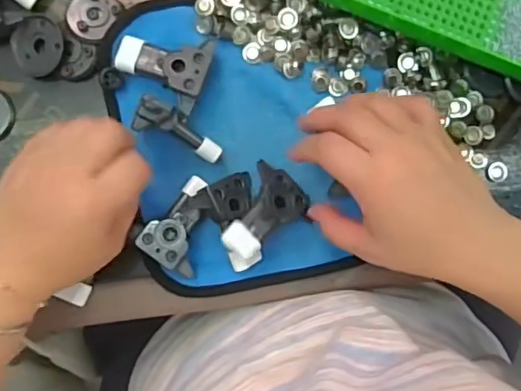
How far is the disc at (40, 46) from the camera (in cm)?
39.3
